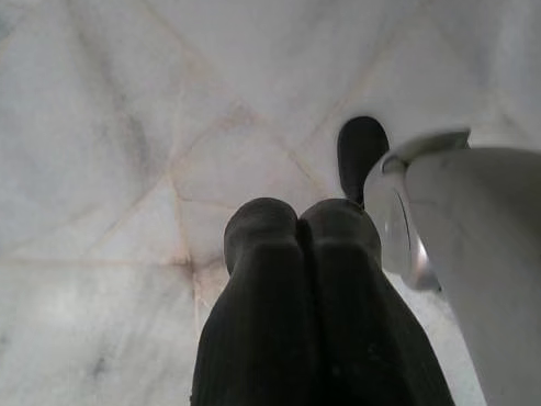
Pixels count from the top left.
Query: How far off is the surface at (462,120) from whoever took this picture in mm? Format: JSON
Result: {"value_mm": 591}
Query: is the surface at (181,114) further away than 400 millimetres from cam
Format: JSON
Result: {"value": true}
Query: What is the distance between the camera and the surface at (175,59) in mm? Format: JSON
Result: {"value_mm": 596}
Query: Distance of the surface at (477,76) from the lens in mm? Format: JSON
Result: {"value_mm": 584}
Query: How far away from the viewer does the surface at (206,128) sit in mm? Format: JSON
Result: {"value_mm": 605}
